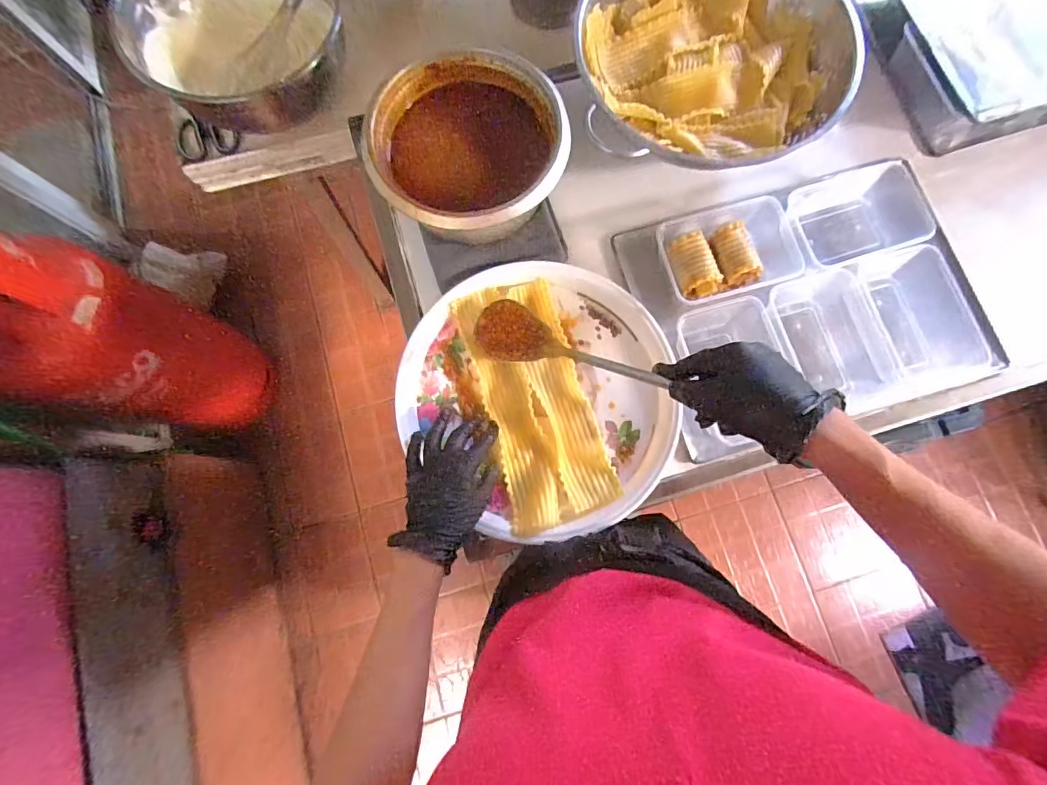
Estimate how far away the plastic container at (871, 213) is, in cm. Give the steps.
Endpoints: (795, 232), (926, 197)
True span ≈ 19.2 cm
Span in pixels = √((926 − 795)² + (232 − 197)²) = 136 px
Focal length ≈ 460 px
Distance from the camera = focal length × true span ÷ span in pixels = 460 × 19.2 ÷ 136 = 64.9 cm
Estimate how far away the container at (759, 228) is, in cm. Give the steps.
Endpoints: (663, 269), (793, 232)
True span ≈ 18.3 cm
Span in pixels = √((793 − 663)² + (269 − 232)²) = 135 px
Distance from the camera = focal length × true span ÷ span in pixels = 460 × 18.3 ÷ 135 = 62.4 cm
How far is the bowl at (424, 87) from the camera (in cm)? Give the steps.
Endpoints: (360, 147), (571, 147)
True span ≈ 26.5 cm
Span in pixels = 571 − 360 = 211 px
Distance from the camera = focal length × true span ÷ span in pixels = 460 × 26.5 ÷ 211 = 57.8 cm
